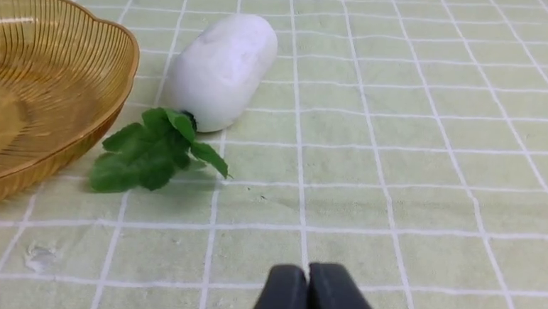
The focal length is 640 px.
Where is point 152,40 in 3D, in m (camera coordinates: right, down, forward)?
(-0.106, -0.101, 0.567)

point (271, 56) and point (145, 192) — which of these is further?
point (271, 56)

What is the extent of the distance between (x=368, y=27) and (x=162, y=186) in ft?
1.001

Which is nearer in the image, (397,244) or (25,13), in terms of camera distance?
(397,244)

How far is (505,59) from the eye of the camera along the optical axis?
0.565 m

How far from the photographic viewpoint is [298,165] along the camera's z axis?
42.2 centimetres

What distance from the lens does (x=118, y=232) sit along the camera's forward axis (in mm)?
353

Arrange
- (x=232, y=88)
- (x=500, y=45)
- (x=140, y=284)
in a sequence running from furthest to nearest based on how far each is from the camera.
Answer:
(x=500, y=45) > (x=232, y=88) > (x=140, y=284)

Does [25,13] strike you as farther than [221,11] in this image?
No

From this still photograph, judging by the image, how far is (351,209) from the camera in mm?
386

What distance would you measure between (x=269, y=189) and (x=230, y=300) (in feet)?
0.309

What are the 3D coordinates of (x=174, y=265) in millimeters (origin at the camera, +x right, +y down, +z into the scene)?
(-51, 58, 337)

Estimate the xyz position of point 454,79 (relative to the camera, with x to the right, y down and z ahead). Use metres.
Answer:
(0.150, -0.062, 0.531)

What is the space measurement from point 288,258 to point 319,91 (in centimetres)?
19.3

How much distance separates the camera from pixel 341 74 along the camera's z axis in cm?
53.0

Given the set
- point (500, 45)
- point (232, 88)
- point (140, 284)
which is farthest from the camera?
point (500, 45)

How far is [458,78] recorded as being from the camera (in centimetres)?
53.4

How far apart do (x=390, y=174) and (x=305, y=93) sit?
0.381 feet

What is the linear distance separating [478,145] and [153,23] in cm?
31.2

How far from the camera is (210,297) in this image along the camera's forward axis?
32.0 cm

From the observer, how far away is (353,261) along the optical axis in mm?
349

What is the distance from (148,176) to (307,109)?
0.468ft

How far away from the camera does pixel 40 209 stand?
1.193 feet
